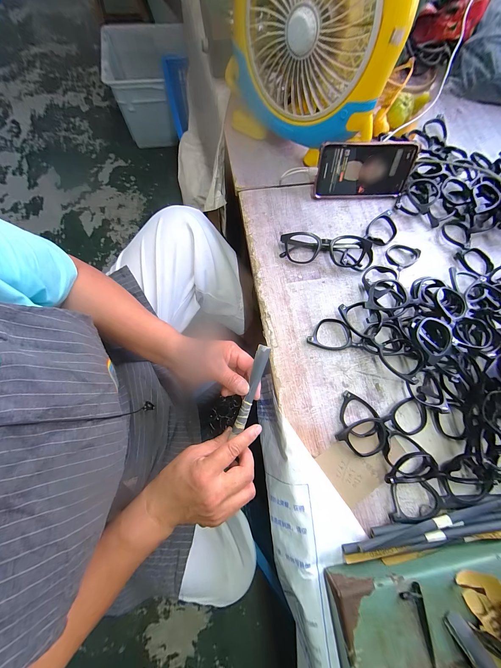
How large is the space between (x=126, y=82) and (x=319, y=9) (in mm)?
1308

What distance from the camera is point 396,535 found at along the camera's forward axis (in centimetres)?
28.5

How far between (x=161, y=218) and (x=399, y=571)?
580mm

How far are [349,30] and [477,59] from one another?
0.455 metres

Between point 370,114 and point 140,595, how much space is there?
32.93 inches

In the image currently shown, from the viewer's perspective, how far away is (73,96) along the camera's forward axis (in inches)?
56.95

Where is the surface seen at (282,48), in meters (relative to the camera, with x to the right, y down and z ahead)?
(0.045, -0.398, 0.333)

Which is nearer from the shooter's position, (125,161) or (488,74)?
(488,74)

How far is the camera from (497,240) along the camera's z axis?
0.430 m

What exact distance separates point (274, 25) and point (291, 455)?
0.581 meters

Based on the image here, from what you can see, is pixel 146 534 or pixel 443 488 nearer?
pixel 146 534

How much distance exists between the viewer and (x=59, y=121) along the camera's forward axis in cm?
137.4

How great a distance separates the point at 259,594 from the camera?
2.846ft

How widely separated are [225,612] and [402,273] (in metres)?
1.252

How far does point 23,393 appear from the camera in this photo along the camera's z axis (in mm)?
167

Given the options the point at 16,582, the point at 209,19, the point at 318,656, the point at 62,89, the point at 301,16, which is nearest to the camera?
the point at 16,582

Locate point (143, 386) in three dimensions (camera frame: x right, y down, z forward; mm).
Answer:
(-170, 83, 379)

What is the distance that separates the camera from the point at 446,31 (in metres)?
0.533

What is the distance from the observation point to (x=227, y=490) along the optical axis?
249 mm

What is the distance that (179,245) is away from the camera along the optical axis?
415mm

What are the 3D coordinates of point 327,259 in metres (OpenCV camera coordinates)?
(0.129, -0.125, 0.400)

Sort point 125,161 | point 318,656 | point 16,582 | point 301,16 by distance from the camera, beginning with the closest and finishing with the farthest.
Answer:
point 16,582 < point 318,656 < point 301,16 < point 125,161

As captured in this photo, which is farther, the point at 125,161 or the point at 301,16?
the point at 125,161
